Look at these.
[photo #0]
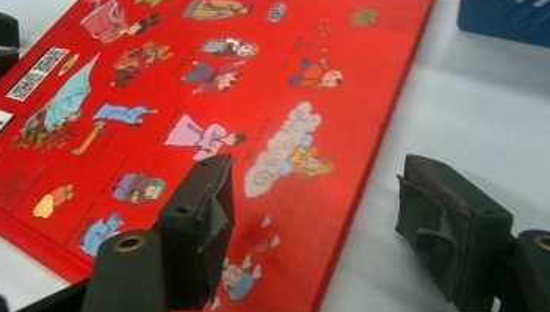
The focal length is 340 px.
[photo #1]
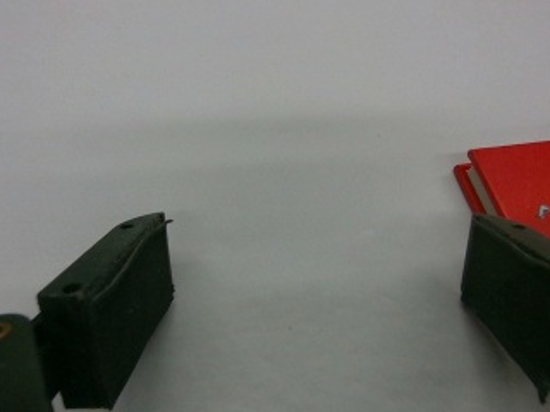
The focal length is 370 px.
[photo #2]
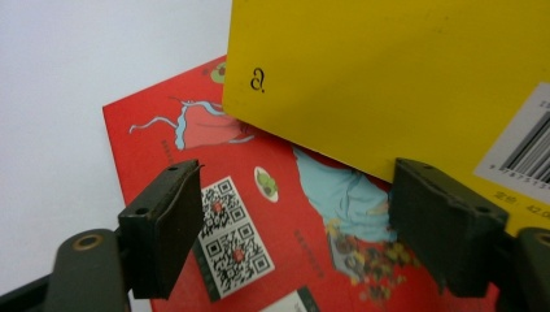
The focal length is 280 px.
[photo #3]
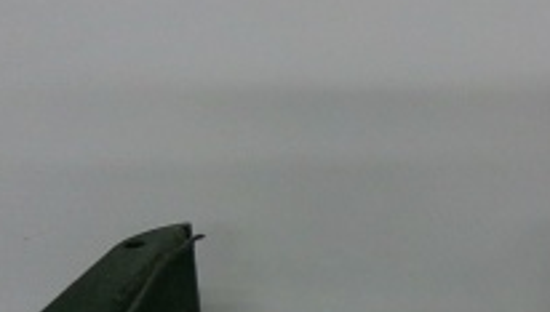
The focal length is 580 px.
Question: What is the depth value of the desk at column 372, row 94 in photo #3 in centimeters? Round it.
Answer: The camera sees the desk at column 372, row 94 in photo #3 at a depth of 13 centimeters.

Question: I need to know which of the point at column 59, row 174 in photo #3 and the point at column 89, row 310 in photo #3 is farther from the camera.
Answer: Comparing how far the point at column 59, row 174 in photo #3 and the point at column 89, row 310 in photo #3 are from the camera, the farther is the point at column 59, row 174 in photo #3.

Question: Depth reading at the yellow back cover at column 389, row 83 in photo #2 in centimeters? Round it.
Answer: The yellow back cover at column 389, row 83 in photo #2 has a depth from the camera of 9 centimeters.

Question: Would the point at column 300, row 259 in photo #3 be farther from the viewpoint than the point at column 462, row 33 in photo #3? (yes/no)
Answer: No

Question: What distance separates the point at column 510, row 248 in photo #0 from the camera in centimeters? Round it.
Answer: The scene depth at the point at column 510, row 248 in photo #0 is 6 centimeters.

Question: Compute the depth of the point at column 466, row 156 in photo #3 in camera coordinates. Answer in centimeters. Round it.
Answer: The image puts the point at column 466, row 156 in photo #3 at a depth of 12 centimeters.

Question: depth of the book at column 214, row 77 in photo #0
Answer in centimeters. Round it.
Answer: The image puts the book at column 214, row 77 in photo #0 at a depth of 17 centimeters.

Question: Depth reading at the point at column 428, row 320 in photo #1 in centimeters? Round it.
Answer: The point at column 428, row 320 in photo #1 appears at a camera distance of 10 centimeters.

